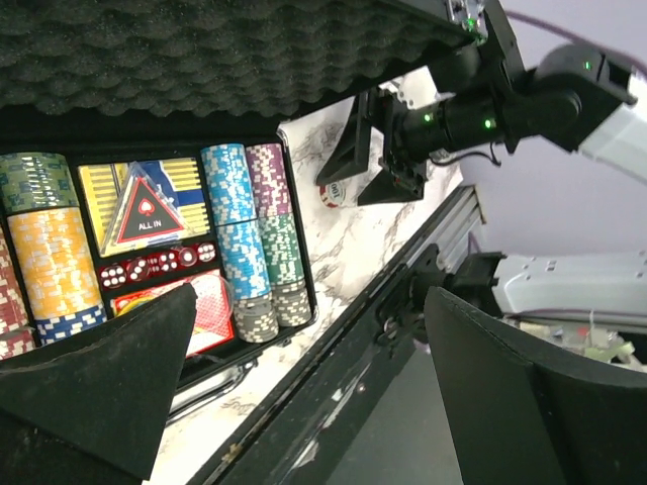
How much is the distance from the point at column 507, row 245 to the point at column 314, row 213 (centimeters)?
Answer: approximately 53.2 centimeters
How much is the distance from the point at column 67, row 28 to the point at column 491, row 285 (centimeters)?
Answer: approximately 48.2 centimeters
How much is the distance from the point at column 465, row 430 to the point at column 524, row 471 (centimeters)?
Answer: approximately 3.0 centimeters
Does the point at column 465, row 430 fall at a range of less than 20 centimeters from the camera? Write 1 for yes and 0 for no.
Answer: 1
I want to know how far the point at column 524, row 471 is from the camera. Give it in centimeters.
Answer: approximately 7.6 centimeters
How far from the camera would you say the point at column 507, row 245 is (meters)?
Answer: approximately 0.833 meters
